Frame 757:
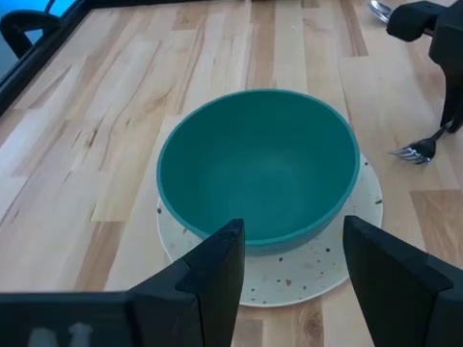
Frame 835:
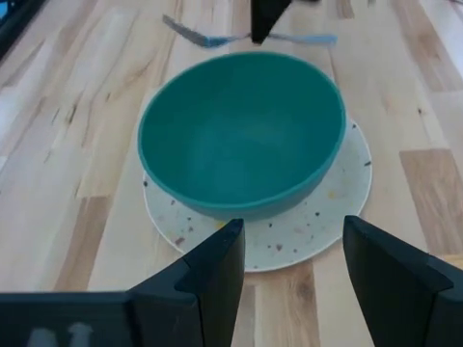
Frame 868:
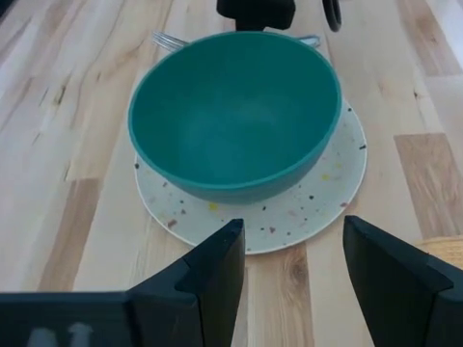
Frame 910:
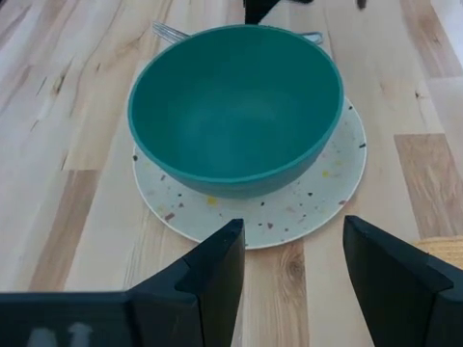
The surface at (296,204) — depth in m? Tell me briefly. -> That's 0.242 meters.
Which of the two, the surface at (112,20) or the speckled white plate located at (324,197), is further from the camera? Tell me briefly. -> I think the surface at (112,20).
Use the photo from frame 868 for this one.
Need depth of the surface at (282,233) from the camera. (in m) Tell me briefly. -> Its depth is about 0.232 meters.
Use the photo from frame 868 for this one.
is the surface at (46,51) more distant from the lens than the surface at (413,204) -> yes
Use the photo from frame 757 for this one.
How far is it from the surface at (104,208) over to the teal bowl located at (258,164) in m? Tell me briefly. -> Around 0.155 meters.
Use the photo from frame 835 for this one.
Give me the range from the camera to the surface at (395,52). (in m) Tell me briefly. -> 0.351 meters.
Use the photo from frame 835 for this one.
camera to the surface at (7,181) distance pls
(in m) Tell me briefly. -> It's roughly 0.330 meters from the lens.
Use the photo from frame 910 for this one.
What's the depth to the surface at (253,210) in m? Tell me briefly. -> 0.245 meters, roughly.
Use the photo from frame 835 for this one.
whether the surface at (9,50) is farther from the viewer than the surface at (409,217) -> yes
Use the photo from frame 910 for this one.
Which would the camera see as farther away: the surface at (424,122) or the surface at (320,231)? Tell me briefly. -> The farther one is the surface at (424,122).
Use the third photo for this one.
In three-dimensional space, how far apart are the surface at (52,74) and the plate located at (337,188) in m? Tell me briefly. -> I'd say 0.352 meters.
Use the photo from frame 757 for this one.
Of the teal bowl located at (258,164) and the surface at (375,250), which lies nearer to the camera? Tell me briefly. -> Looks like the surface at (375,250).
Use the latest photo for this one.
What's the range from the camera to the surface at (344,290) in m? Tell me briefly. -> Roughly 0.206 meters from the viewpoint.
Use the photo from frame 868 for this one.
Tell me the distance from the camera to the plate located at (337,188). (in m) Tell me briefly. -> The depth is 0.244 meters.
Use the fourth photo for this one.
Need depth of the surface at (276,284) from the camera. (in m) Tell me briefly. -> Looks like 0.216 meters.
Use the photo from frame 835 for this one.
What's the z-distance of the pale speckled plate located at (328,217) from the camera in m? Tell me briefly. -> The depth is 0.242 meters.
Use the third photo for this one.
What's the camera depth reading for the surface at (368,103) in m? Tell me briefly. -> Roughly 0.295 meters from the viewpoint.
